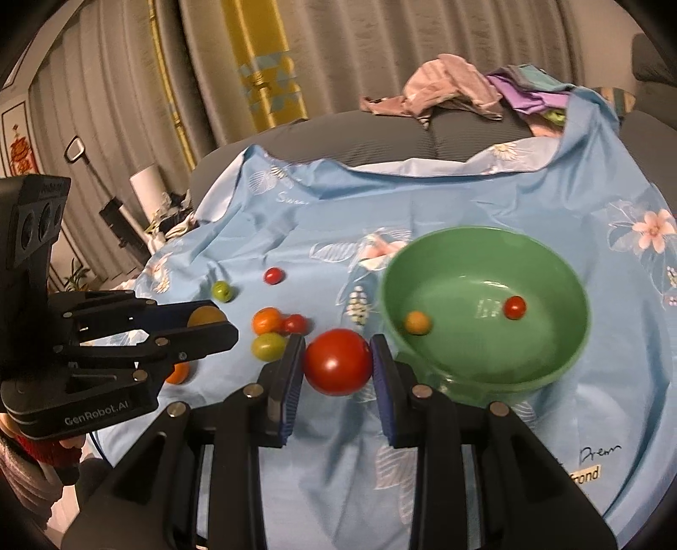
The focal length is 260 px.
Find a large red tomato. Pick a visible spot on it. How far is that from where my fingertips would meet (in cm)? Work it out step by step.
Where the fingertips would meet: pixel (342, 348), depth ≈ 12.9 cm
Large red tomato: pixel (337, 361), depth ≈ 10.3 cm
Forward = object depth - fingertip depth = 10.3 - 12.9 = -2.6 cm
Right of the fingertips ≈ -0.2 cm
Down from the fingertips ≈ -0.1 cm
Distance = √(forward² + right² + down²) = √((-2.6)² + (-0.2)² + (-0.1)²) = 2.6 cm
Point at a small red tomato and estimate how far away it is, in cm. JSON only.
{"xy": [514, 306], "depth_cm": 23.7}
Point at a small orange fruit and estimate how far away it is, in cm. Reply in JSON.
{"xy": [416, 323], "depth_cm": 25.6}
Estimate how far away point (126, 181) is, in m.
1.12
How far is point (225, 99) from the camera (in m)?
0.85
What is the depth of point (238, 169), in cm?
64.0
